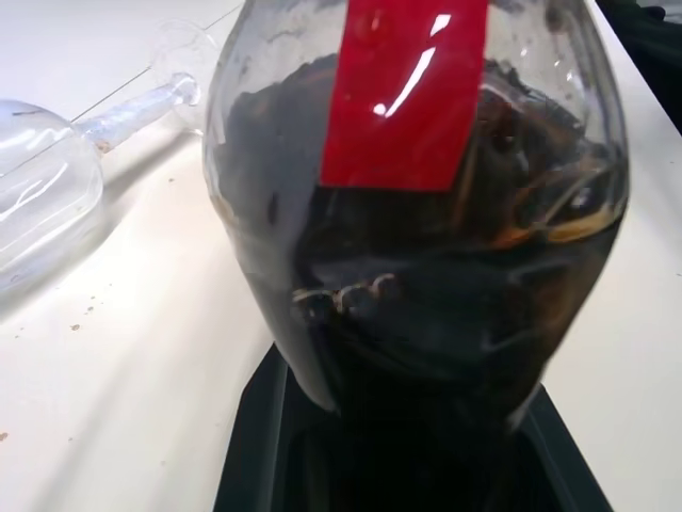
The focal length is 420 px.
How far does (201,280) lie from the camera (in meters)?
0.19

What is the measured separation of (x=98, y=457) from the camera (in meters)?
0.14

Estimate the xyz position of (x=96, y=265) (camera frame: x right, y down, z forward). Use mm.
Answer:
(-117, 4, 200)

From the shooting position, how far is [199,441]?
139 mm

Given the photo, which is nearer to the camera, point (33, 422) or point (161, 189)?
point (33, 422)

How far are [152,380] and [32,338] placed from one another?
6.1 cm

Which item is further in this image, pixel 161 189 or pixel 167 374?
pixel 161 189

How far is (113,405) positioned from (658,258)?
235 millimetres

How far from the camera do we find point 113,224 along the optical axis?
0.732 feet

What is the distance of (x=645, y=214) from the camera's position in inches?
8.17

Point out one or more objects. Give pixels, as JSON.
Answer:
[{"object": "red label", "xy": [405, 95]}, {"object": "drink", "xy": [427, 321]}, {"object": "wine glass", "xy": [43, 186]}]

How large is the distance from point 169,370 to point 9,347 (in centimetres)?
7.2

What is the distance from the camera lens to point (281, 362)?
0.07 m

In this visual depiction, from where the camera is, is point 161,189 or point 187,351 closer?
point 187,351

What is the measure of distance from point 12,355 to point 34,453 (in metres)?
0.05

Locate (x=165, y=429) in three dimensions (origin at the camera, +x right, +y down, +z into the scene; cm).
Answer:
(-6.0, 5.9, 14.2)

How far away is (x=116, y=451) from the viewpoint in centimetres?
13.7

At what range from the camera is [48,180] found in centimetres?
18.8
